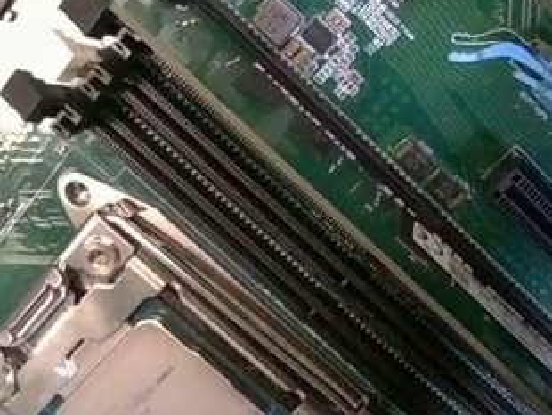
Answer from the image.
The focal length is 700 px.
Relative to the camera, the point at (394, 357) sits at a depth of 6 inches.
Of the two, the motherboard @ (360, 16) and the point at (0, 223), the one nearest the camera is the motherboard @ (360, 16).
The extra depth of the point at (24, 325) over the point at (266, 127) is 2 inches.
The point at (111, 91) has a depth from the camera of 6 inches.
